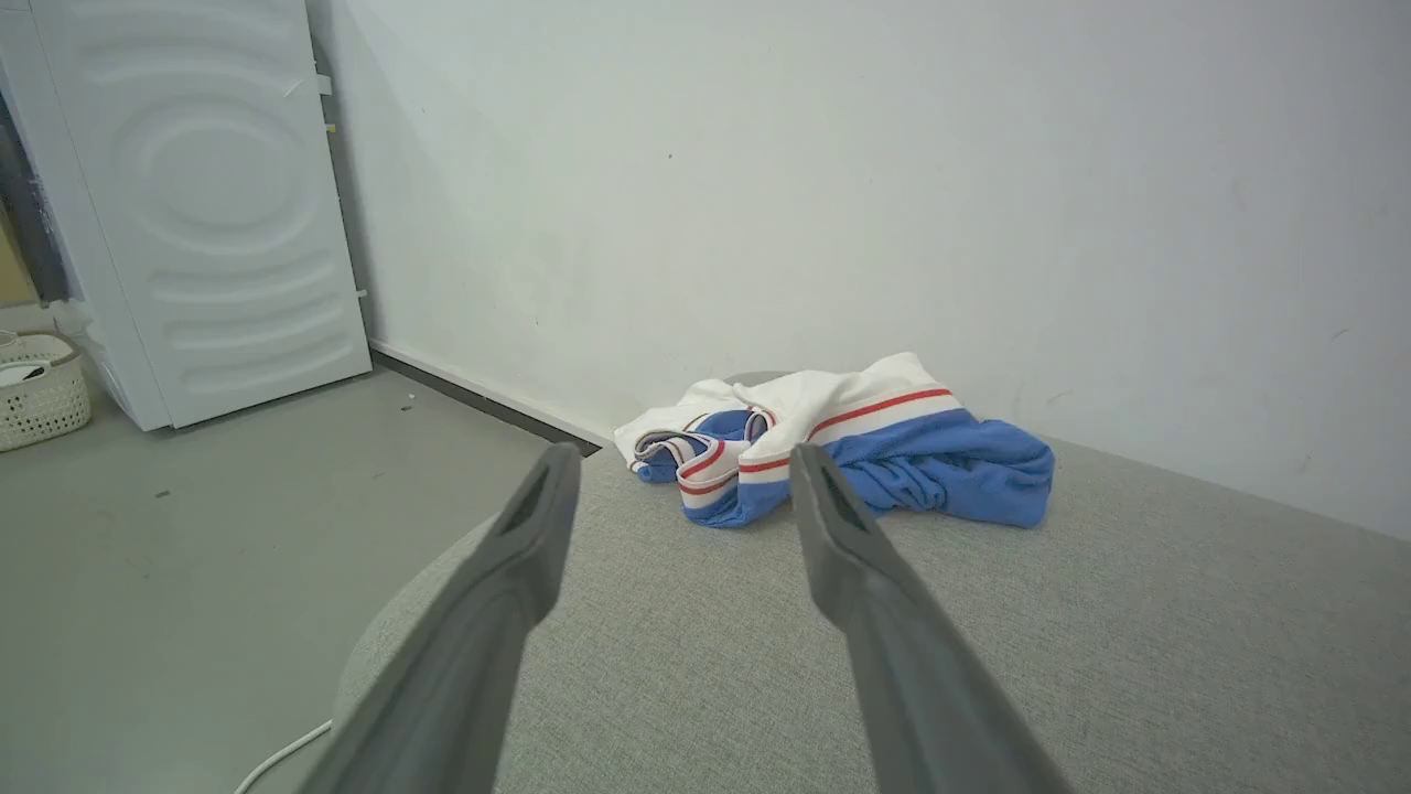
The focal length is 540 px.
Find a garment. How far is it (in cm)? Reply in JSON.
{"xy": [928, 459], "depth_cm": 34.1}
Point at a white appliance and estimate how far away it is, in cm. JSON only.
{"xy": [159, 89], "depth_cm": 85.3}
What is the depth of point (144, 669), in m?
0.633
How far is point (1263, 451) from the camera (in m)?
0.515
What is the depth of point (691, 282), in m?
0.833
